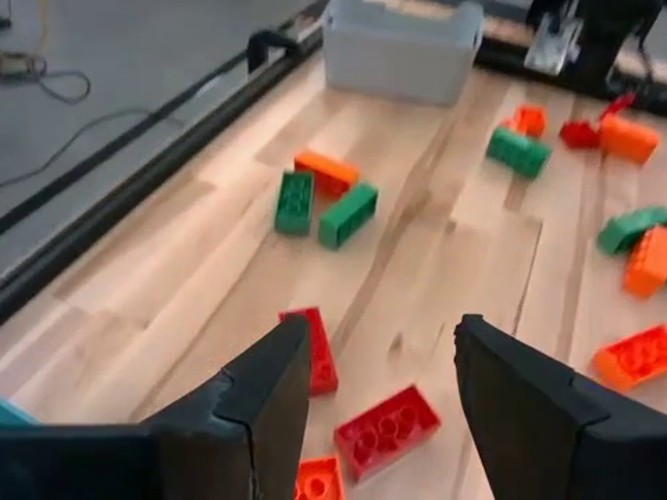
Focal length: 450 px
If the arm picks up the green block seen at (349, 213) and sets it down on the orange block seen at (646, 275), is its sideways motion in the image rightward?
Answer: yes
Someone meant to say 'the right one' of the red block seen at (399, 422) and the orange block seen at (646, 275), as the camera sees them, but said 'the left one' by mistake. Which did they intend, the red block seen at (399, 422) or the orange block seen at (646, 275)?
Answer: the orange block
